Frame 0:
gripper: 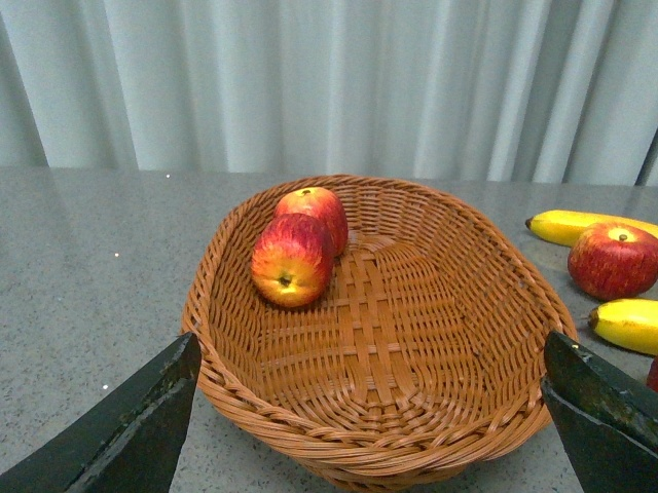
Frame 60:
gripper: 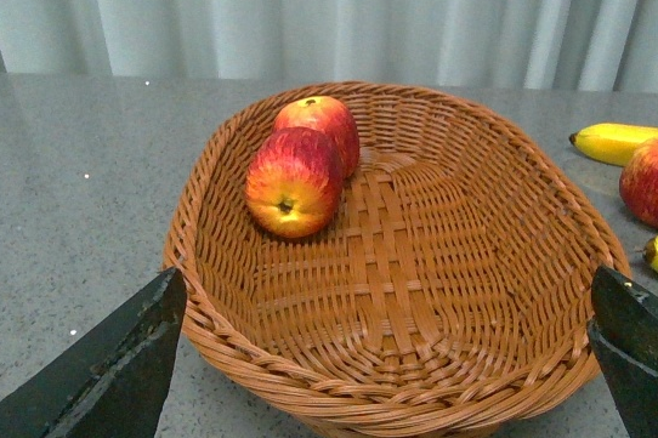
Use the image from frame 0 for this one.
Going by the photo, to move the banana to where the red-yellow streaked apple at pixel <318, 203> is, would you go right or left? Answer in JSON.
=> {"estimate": "left"}
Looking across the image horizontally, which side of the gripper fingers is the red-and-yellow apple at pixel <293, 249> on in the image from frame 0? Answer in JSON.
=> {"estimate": "left"}
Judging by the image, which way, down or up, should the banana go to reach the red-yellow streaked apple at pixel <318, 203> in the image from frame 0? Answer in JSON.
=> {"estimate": "up"}
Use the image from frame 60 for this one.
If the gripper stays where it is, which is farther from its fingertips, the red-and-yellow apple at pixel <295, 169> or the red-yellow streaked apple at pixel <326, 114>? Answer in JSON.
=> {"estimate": "red-yellow streaked apple"}
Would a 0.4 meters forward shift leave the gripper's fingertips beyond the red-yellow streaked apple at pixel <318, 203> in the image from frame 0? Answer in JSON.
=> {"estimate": true}
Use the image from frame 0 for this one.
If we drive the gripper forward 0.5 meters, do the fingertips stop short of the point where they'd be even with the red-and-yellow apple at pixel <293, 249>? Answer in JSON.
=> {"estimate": false}
